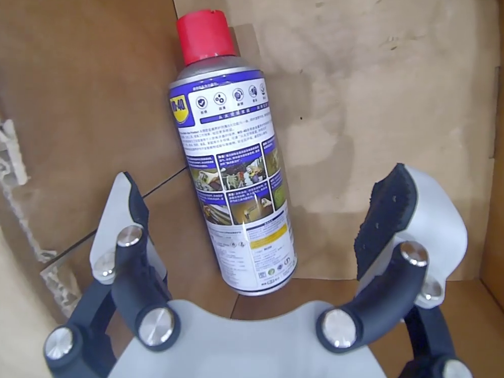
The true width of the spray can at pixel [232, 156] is 6.1 cm.
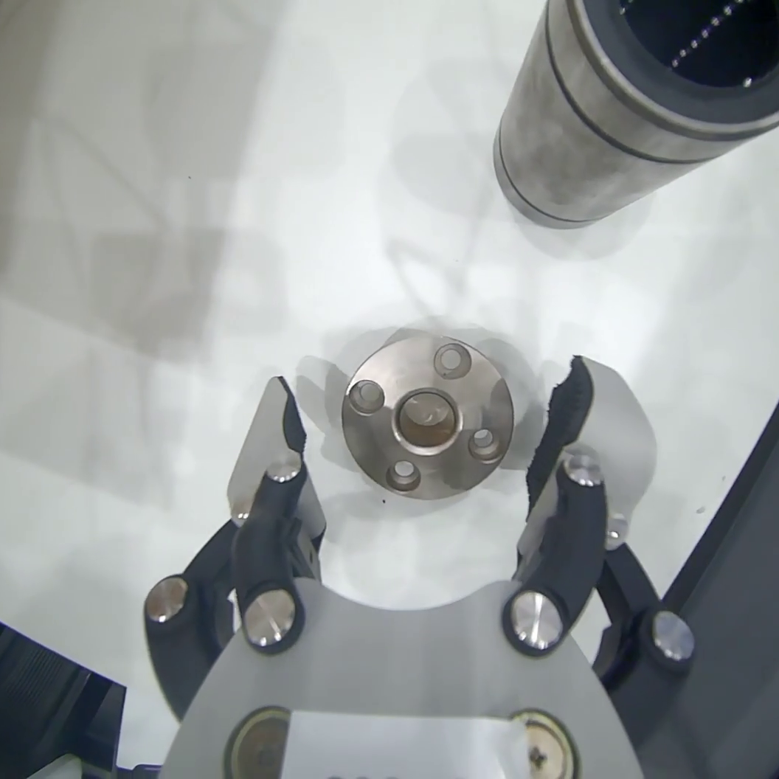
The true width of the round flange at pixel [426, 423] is 5.2 cm.
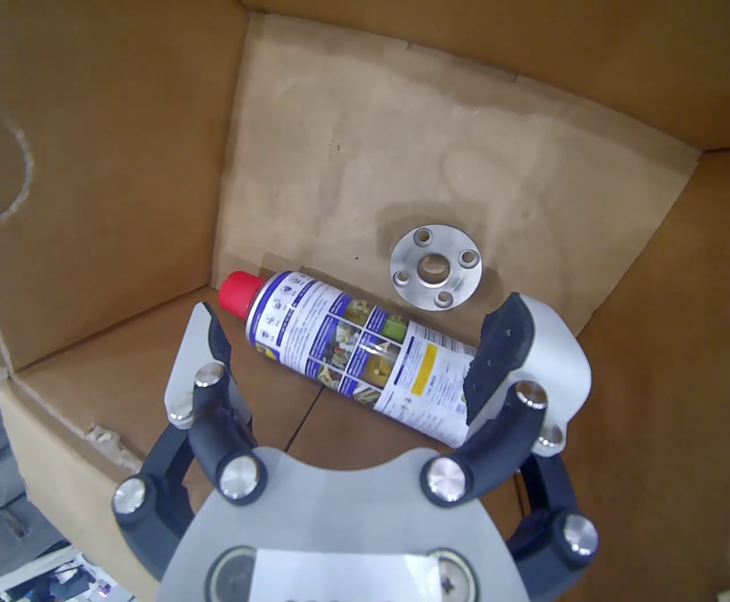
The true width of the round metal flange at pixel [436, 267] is 5.5 cm.
